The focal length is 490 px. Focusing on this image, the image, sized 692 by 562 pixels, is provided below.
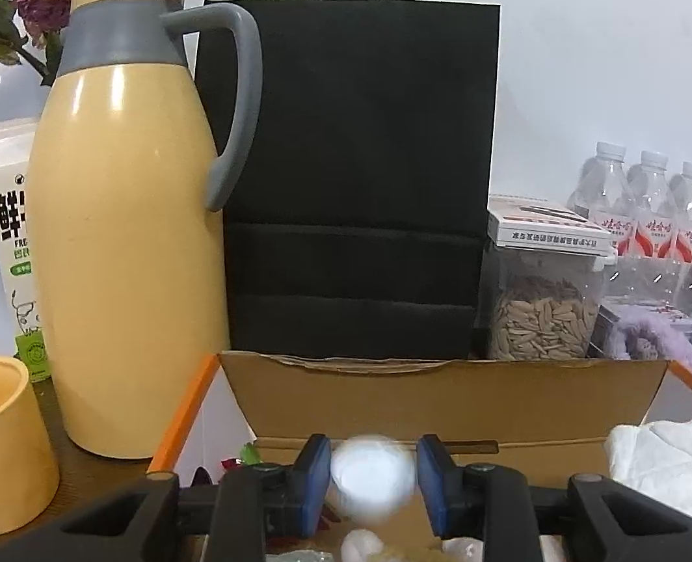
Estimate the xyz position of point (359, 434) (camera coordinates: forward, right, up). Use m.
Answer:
(0.310, 0.008, -0.101)

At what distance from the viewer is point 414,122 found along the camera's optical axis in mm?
374

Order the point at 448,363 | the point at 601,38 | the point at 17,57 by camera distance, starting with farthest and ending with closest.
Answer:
the point at 601,38 → the point at 17,57 → the point at 448,363

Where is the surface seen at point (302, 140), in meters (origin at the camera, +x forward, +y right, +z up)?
(0.388, -0.037, 0.116)

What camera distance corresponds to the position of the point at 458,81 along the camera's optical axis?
14.08 inches

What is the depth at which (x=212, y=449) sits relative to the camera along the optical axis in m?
0.240

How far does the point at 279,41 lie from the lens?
0.367 m

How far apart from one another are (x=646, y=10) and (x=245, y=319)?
1.843 ft

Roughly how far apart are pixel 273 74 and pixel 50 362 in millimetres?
278

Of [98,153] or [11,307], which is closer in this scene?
[98,153]

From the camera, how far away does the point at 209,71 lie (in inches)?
14.65

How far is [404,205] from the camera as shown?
1.290 feet

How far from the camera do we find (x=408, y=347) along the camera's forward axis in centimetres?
42.3

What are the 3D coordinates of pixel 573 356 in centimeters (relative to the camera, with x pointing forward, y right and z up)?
(41.2, 21.0, -6.7)

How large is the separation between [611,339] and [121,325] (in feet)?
1.223

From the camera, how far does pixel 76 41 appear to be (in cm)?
23.9

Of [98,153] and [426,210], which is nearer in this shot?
[98,153]

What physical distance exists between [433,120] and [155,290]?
246 mm

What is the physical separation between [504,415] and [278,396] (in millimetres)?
150

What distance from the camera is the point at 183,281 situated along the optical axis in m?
0.280

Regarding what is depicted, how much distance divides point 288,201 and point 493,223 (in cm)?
16.8

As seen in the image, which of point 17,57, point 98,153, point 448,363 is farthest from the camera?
point 17,57
